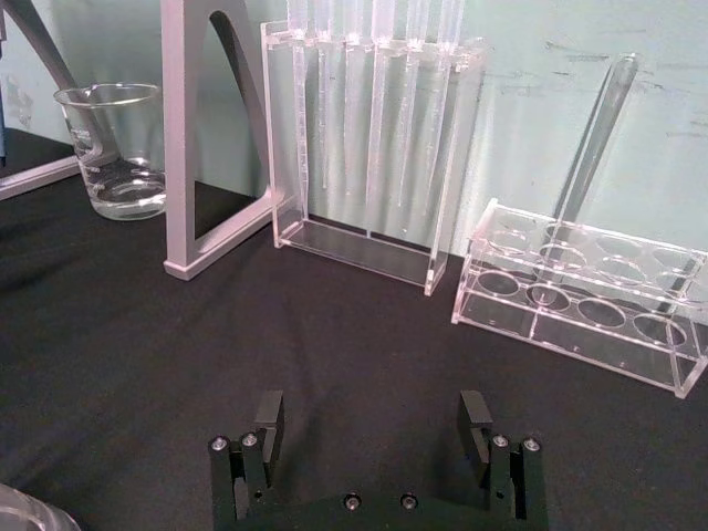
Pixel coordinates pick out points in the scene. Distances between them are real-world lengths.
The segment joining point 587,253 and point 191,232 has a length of 31.7 centimetres.
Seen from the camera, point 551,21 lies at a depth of 28.9 centimetres.
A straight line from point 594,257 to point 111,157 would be 43.4 centimetres long.
